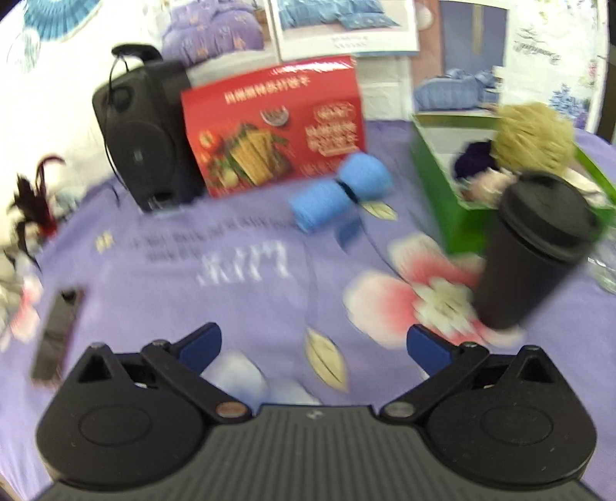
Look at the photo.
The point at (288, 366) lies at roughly 21.7 cm from the camera.
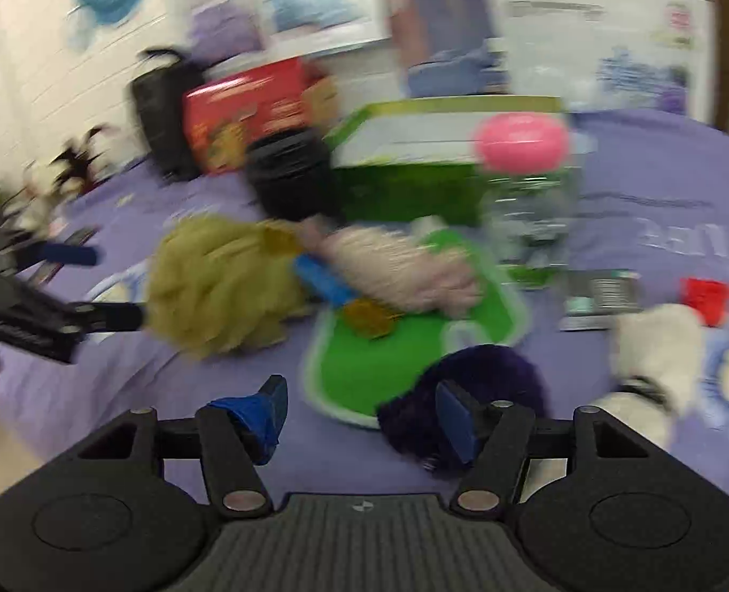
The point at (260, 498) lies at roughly 5.8 cm from the camera.
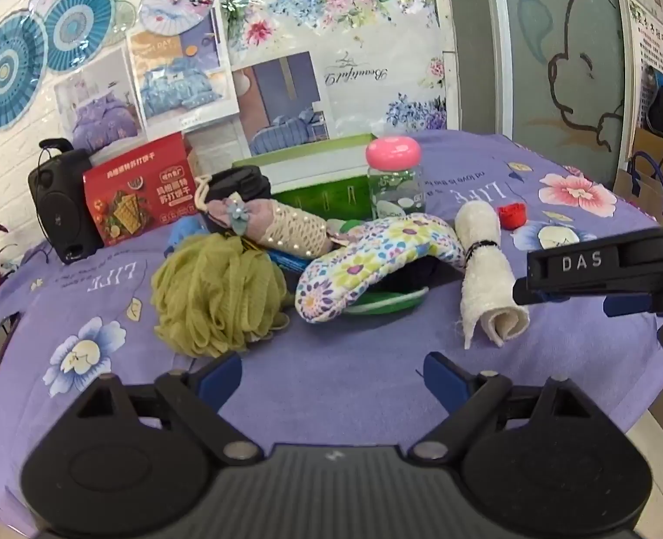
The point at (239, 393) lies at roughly 24.7 cm from the camera.
